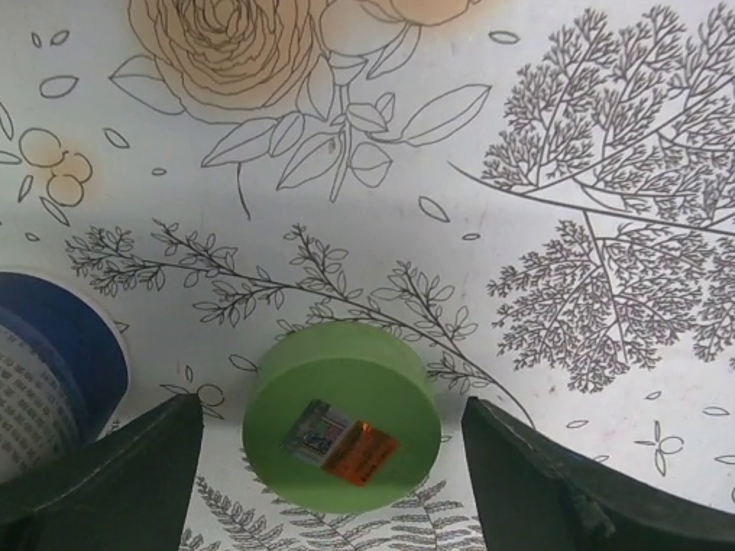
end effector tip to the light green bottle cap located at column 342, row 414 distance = 14 millimetres
